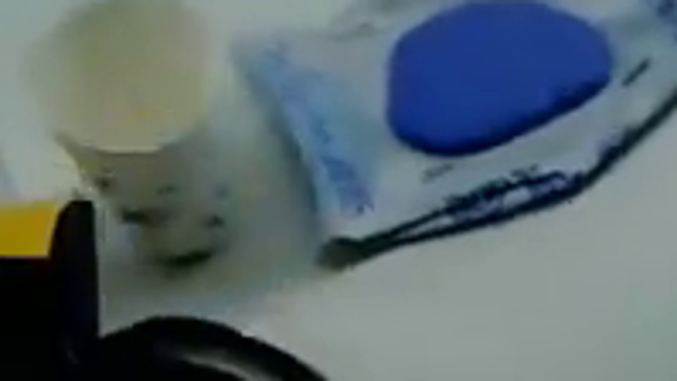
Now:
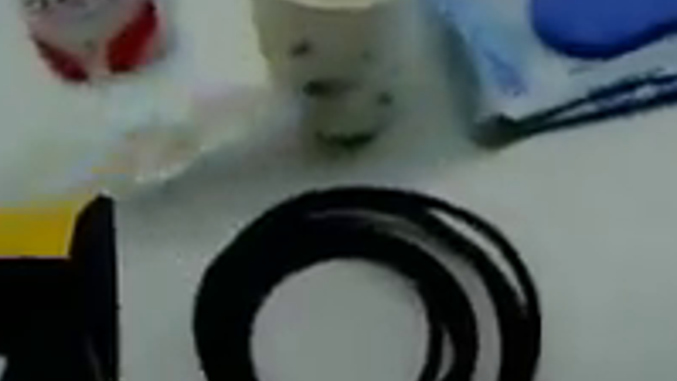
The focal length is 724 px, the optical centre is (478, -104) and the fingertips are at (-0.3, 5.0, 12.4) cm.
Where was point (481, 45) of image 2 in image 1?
[322, 152]
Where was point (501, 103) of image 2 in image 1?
[342, 223]
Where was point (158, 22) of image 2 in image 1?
out of view
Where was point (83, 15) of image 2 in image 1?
out of view
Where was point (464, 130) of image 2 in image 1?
[307, 249]
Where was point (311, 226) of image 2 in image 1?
[141, 362]
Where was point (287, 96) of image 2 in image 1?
[111, 218]
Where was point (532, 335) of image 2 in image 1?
out of view
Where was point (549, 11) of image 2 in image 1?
[407, 101]
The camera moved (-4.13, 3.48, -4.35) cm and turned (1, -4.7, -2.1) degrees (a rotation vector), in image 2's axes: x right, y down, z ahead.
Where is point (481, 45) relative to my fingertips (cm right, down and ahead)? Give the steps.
Match in image 1: (322, 152)
Lens distortion: too large to triangulate
Depth by eye ≈ 30.6 cm
Right of the camera = (x - centre x) × depth / focal length = (481 - 478) × 30.6 / 724 = 0.1 cm
Down from the camera = (y - centre y) × depth / focal length = (45 - (-104)) × 30.6 / 724 = 6.3 cm
Offset = (right, down, depth) - fingertips = (0.1, 6.3, 30.6) - (-0.3, 5.0, 12.4) = (0.4, 1.3, 18.2) cm
Between the fingers? no
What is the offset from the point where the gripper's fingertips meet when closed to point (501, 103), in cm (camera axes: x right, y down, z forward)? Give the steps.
Match in image 1: (342, 223)
Lens distortion: too large to triangulate
Depth by eye ≈ 28.1 cm
Right of the camera ≈ 0.9 cm
Down from the camera ≈ 8.3 cm
Offset = (right, down, depth) - fingertips = (0.9, 8.3, 28.1) - (-0.3, 5.0, 12.4) = (1.2, 3.3, 15.7) cm
Between the fingers? no
